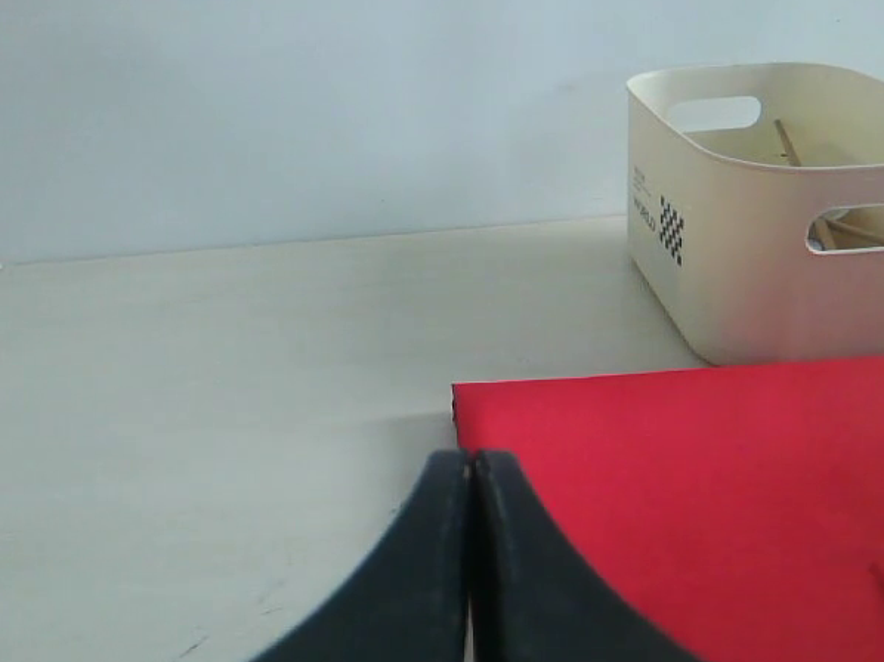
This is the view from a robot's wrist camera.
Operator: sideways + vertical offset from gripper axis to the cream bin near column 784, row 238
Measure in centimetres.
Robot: You'd move 17.4 centimetres to the right and 3.5 centimetres down.
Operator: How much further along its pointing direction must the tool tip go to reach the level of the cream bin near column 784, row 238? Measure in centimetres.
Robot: Roughly 29.7 centimetres ahead of the tips.
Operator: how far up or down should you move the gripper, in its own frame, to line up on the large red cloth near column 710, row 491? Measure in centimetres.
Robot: You'd move 13.8 centimetres down.
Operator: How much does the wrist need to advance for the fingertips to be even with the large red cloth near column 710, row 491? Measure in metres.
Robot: Close to 0.204 metres.
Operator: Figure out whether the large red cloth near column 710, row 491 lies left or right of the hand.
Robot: Looks like right.
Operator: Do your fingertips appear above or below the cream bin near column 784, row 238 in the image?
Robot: In the image, the fingertips are below the cream bin near column 784, row 238.
